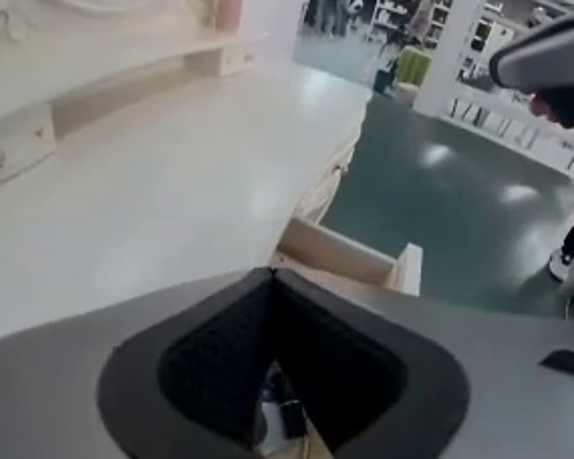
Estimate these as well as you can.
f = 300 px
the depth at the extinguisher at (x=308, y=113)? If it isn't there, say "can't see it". can't see it
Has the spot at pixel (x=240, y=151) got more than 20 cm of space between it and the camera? Yes.
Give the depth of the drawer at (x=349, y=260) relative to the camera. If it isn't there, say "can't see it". 44.1 cm.
